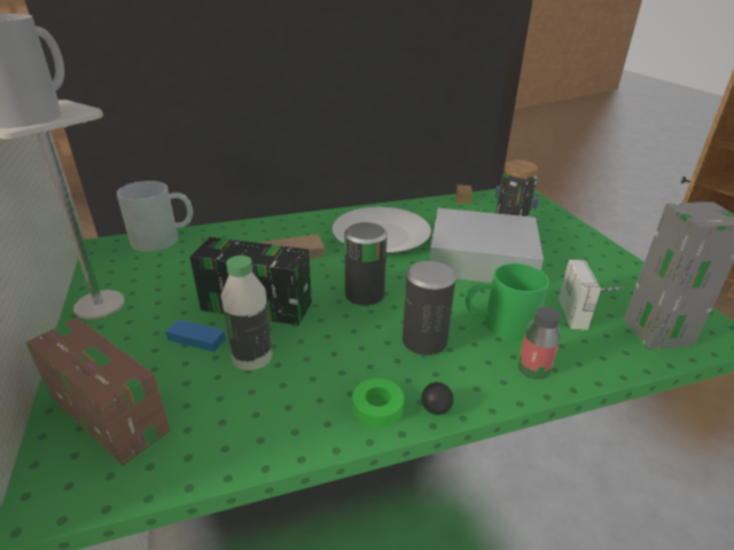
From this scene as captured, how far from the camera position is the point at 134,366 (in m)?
0.55

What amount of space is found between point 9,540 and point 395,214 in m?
0.80

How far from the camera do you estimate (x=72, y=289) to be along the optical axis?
2.748 ft

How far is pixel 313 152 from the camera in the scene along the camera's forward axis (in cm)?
124.0

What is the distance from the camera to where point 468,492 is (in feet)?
4.01

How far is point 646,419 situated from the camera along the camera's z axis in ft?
4.66

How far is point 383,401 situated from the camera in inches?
25.12

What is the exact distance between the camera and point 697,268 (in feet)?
2.16

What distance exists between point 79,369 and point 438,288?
1.394 ft

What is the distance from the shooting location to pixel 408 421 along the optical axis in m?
0.61

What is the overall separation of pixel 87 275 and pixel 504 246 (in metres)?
0.67

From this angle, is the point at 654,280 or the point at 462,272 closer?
the point at 654,280

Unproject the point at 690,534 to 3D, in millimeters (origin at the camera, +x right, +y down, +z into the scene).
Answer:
(734, 589, 1140)

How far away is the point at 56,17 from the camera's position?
3.106 ft

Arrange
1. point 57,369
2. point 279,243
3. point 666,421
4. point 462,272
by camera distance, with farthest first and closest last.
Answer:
point 666,421 > point 279,243 > point 462,272 > point 57,369

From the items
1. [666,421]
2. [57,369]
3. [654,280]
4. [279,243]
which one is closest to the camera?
[57,369]

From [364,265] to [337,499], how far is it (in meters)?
0.71

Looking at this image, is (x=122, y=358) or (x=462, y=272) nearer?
(x=122, y=358)

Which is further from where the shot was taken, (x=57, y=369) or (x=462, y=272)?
(x=462, y=272)

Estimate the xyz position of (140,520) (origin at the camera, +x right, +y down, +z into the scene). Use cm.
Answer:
(-22.9, 24.9, 50.9)

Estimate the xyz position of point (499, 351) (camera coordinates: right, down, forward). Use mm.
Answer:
(190, 110, 723)

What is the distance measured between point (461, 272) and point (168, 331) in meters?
0.48

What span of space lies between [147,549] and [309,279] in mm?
768
